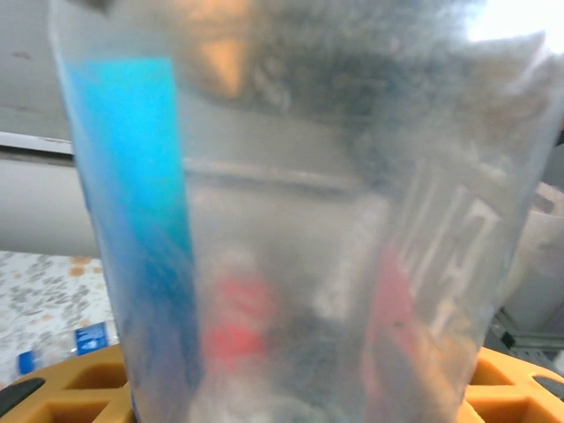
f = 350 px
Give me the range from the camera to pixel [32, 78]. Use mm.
644 mm.
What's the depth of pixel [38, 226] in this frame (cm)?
80.9 cm.
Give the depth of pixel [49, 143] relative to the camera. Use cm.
70.5 cm.
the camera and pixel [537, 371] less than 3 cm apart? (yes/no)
No.
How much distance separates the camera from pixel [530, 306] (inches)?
27.9 in.
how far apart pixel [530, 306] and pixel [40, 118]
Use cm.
106.5 cm.
